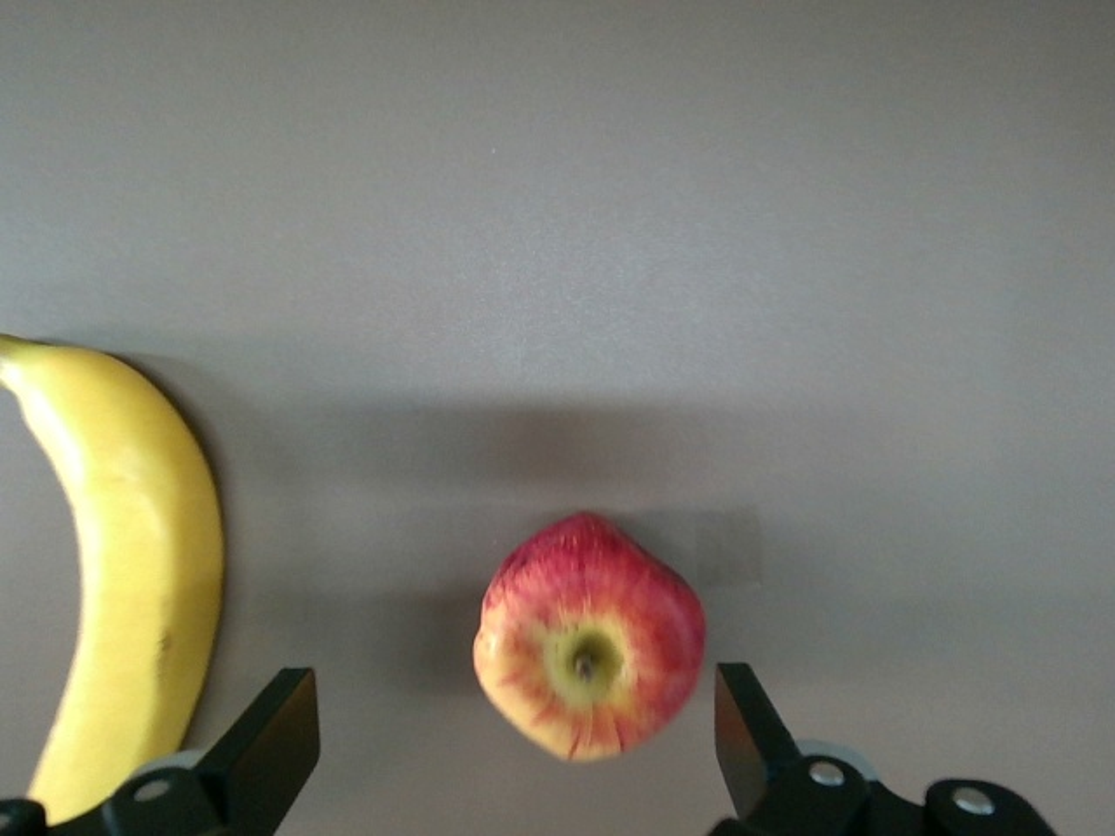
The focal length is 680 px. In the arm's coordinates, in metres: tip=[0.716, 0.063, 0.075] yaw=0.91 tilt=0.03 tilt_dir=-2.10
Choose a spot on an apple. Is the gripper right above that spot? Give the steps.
Apple: pixel (589, 640)
Where the gripper would land: (529, 632)
Error right in the image ≈ 0.017 m
Error up in the image ≈ -0.004 m
Image right, in the arm's axes = (cos(yaw), sin(yaw)) = (cos(0.91), sin(0.91)) = (0.614, 0.790)
Image up, in the arm's axes = (-sin(yaw), cos(yaw)) = (-0.790, 0.614)
Move = error right × image right + error up × image up = 0.017 × (0.614, 0.790) + (-0.004) × (-0.790, 0.614) = (0.014, 0.011) m
Target = tip + move = (0.716, 0.063) + (0.014, 0.011) = (0.730, 0.074) m
Length of the move = √(0.014² + 0.011²) = 0.018 m
Lined up (within 0.02 m)? 0.018 < 0.02, so yes
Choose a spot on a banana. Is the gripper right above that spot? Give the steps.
Banana: pixel (126, 457)
Where the gripper would land: (529, 632)
Error right in the image ≈ -0.132 m
Error up in the image ≈ 0.049 m
Image right, in the arm's axes = (cos(yaw), sin(yaw)) = (cos(0.91), sin(0.91)) = (0.614, 0.790)
Image up, in the arm's axes = (-sin(yaw), cos(yaw)) = (-0.790, 0.614)
Move = error right × image right + error up × image up = -0.132 × (0.614, 0.790) + 0.049 × (-0.790, 0.614) = (-0.120, -0.074) m
Target = tip + move = (0.716, 0.063) + (-0.120, -0.074) = (0.596, -0.011) m
Length of the move = √((-0.120)² + (-0.074)²) = 0.141 m
Lined up (within 0.02 m)? 0.141 ≥ 0.02, so no
